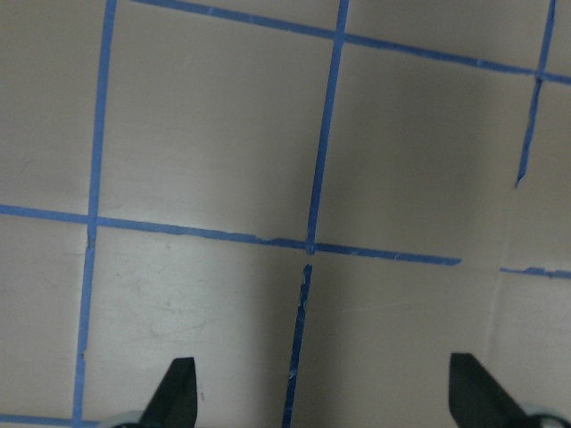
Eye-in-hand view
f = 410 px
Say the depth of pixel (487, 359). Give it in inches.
roughly 21.3 inches
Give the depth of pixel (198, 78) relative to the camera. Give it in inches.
roughly 17.1 inches
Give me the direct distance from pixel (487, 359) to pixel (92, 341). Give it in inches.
roughly 19.0 inches
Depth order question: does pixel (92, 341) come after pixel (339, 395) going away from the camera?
no
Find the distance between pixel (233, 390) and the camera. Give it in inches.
roughly 18.4 inches
